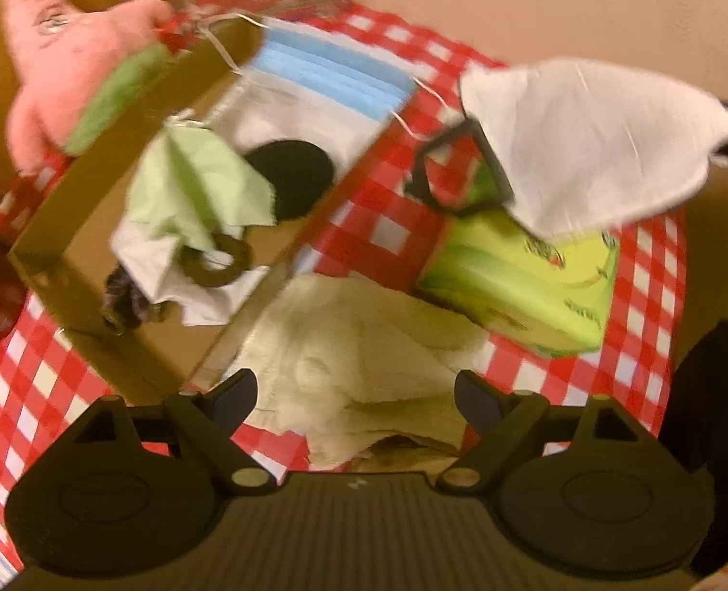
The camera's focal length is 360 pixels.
nearest pick (the cream cloth @ (x=361, y=348), the cardboard box @ (x=139, y=130)): the cream cloth
nearer of the point at (x=435, y=377) and the point at (x=645, y=124): the point at (x=645, y=124)
the point at (x=95, y=47) depth value: 19.1 cm
the cardboard box @ (x=139, y=130) to the cream cloth @ (x=361, y=348) straight line: 28.8 cm
